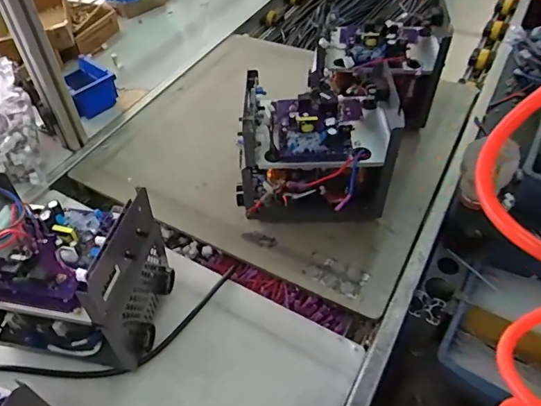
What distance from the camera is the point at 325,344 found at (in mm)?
585

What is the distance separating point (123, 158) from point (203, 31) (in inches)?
26.43

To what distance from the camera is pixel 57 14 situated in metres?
1.112

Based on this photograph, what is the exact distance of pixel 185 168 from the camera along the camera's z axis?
2.602 feet

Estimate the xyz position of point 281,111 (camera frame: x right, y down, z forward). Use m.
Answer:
(0.014, -0.137, 0.660)

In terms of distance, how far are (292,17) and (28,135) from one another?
0.814 meters

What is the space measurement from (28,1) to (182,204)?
0.395m

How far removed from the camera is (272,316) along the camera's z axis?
615mm

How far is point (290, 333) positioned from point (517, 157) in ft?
1.309

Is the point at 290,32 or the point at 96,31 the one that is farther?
the point at 290,32

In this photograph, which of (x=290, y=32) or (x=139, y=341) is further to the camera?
(x=290, y=32)

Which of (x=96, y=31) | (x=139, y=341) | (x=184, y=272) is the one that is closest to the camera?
(x=139, y=341)

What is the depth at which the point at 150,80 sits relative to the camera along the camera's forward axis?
1073 millimetres

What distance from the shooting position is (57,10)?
3.639 ft

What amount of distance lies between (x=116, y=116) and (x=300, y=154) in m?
0.474

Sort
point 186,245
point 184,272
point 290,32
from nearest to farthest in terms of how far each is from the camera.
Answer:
point 184,272
point 186,245
point 290,32

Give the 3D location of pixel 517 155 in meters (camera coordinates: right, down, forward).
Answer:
(0.339, -0.068, 0.650)

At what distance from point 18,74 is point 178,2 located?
0.619 m

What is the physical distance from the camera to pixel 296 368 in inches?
22.17

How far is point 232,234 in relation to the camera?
697 millimetres

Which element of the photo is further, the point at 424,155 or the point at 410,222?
the point at 424,155

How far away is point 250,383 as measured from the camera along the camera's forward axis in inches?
21.39

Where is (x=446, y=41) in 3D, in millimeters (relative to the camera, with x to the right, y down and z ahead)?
(273, -255, 717)
